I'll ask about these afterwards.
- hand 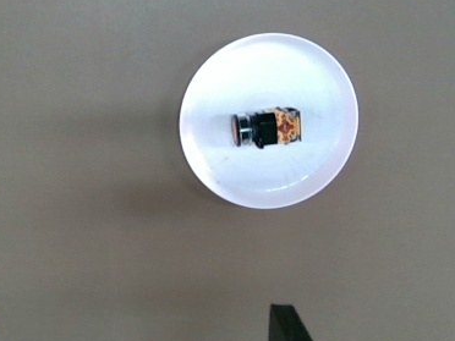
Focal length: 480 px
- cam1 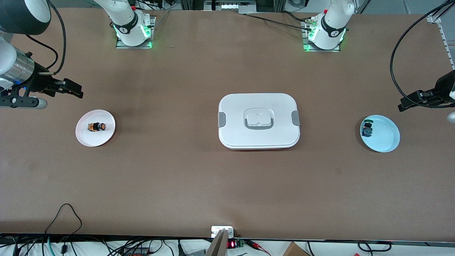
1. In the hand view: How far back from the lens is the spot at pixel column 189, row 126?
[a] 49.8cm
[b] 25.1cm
a
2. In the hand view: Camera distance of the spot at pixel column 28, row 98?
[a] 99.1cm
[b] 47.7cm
b
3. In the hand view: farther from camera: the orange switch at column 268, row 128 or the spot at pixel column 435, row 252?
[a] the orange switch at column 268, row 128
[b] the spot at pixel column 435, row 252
b
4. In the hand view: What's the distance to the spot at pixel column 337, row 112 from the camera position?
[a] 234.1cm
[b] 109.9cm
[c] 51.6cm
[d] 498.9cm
c
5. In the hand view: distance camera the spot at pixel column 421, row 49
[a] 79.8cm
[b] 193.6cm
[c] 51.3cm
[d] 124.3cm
c
